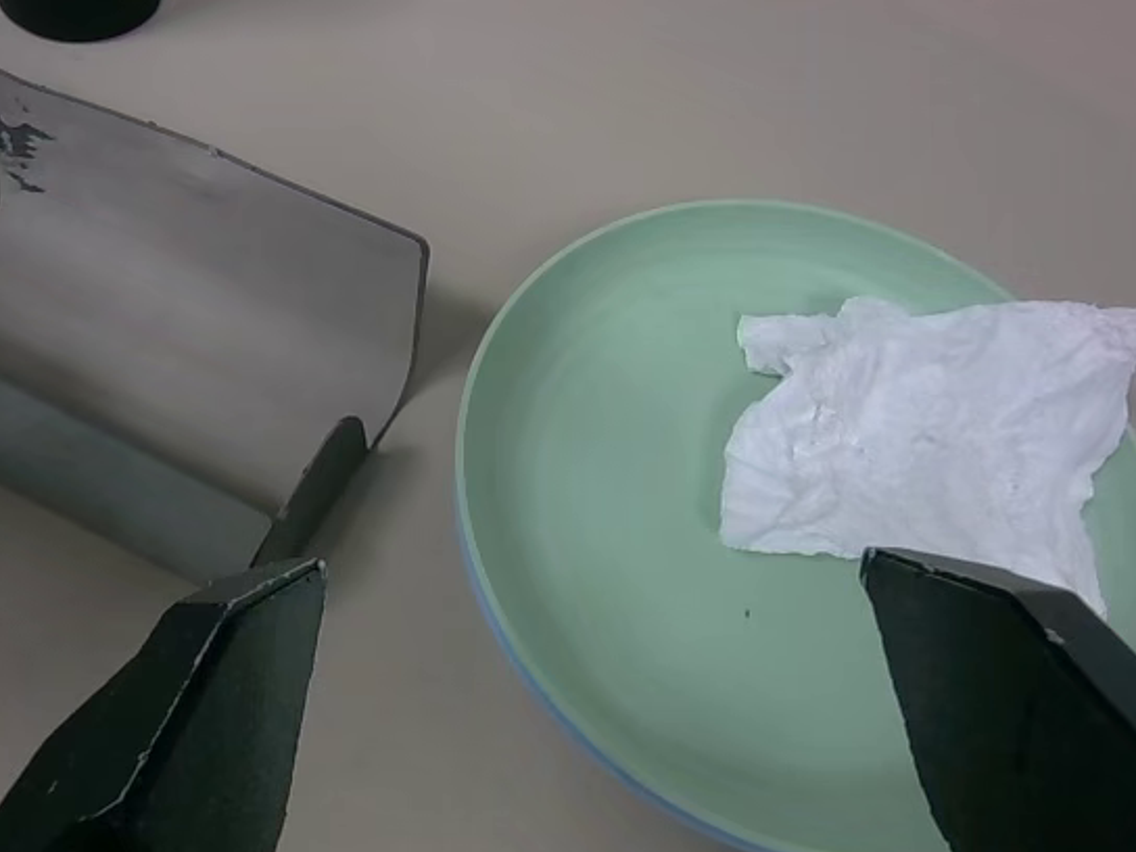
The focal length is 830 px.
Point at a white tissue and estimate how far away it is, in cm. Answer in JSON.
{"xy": [953, 433], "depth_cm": 23.1}
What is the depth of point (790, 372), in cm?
24.4
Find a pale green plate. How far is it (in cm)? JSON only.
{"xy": [721, 673], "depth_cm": 20.7}
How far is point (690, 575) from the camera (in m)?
0.220
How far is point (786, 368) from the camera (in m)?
0.251
